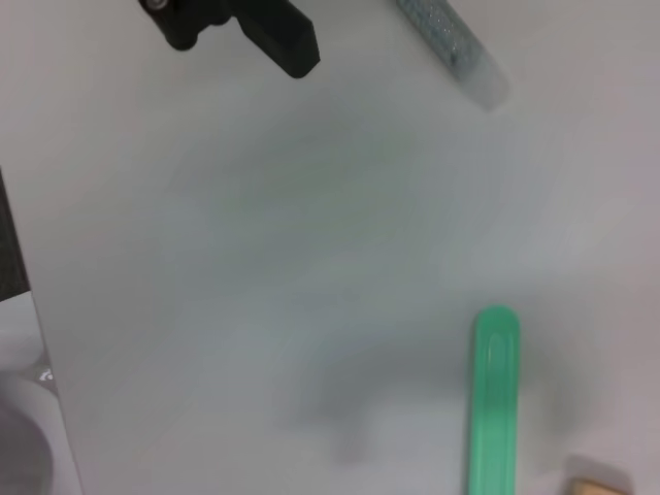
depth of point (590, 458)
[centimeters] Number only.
21.9
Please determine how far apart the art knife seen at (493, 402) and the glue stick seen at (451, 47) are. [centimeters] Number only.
13.2
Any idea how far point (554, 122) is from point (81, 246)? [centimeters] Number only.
18.9
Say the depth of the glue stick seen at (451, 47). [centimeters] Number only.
23.9
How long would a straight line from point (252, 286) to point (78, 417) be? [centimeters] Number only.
8.1
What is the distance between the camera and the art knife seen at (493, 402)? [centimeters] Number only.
22.2
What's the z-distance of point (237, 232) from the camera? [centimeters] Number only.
24.3
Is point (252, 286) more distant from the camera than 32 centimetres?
No
